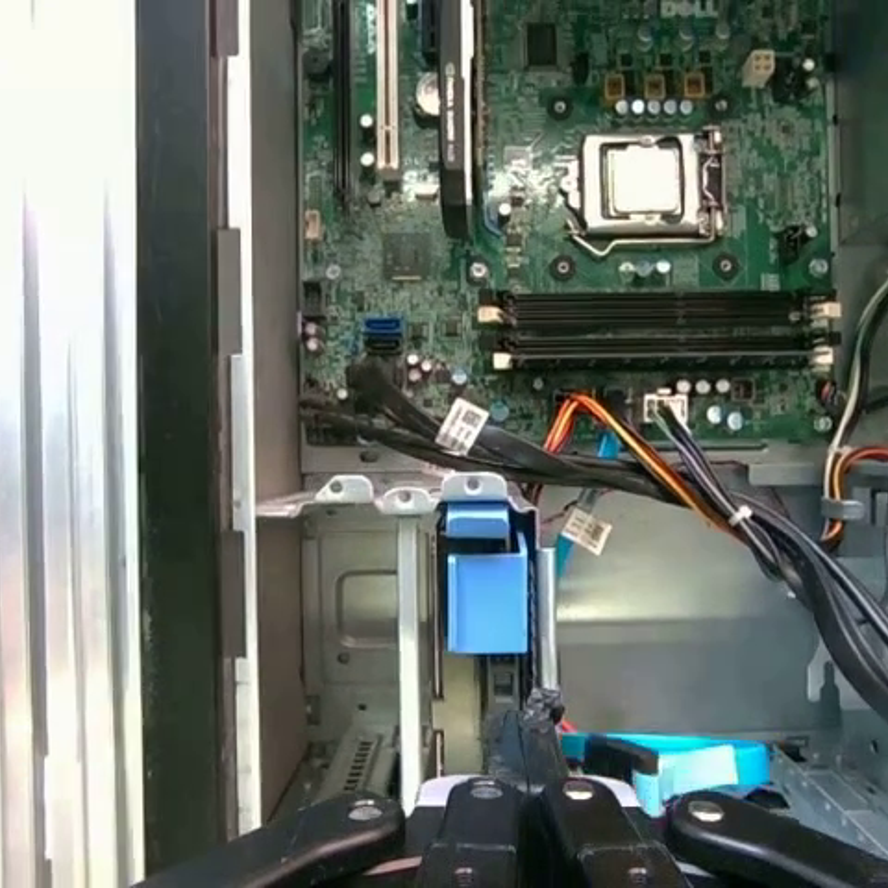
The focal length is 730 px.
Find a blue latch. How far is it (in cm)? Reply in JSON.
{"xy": [487, 578], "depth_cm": 19.3}
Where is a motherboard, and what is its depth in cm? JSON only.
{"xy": [567, 195], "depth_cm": 33.5}
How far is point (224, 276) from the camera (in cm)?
18.1
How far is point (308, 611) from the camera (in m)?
0.34
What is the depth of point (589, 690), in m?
0.35
